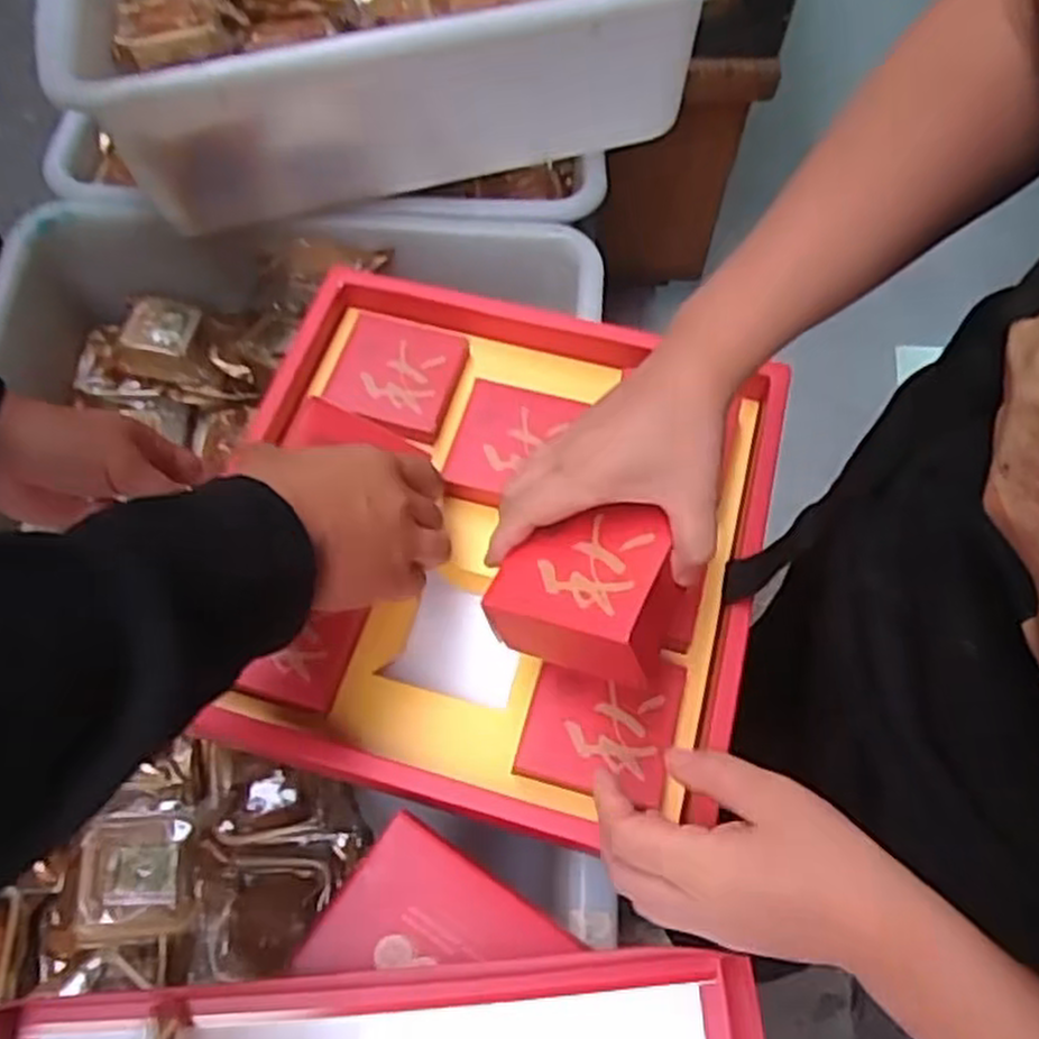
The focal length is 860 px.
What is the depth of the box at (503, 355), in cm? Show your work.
Opposite edges: (250, 433), (763, 539)
Actual span: about 34.6 cm
Span in the image = sqrt((763 - 250)^2 + (539 - 433)^2) = 524 px
Distance = focal length * actual span / span in the image = 860 * 34.6 / 524 = 56.8 cm
